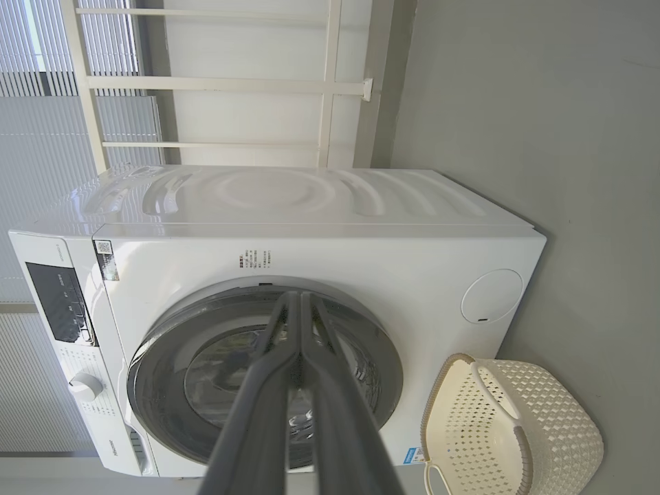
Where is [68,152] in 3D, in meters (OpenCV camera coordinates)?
(-0.969, -0.355, 1.133)

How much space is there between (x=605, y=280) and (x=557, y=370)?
0.167 metres

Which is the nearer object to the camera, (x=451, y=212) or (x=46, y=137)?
(x=451, y=212)

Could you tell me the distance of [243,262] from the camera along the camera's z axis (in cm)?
47.3

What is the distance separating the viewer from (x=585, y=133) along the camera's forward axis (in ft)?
1.643

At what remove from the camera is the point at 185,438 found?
60.0 cm

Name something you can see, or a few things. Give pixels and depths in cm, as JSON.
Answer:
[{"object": "washing machine", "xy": [414, 261], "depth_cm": 52.0}, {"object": "brand word", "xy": [111, 443], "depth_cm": 64.1}]

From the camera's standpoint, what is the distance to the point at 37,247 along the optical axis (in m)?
0.424

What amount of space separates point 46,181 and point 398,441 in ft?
4.791

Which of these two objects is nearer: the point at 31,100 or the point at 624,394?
the point at 624,394

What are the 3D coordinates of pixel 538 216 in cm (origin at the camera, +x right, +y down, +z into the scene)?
(34.1, -5.1, 59.0)

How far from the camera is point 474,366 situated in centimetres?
52.3

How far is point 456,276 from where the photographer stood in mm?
547

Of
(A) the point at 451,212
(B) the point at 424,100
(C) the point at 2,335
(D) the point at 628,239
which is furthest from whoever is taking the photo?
(C) the point at 2,335

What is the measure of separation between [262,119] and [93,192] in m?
0.734

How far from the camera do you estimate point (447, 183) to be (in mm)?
760

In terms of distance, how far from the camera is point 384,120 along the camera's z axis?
45.34 inches

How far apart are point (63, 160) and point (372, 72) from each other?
117.0 centimetres
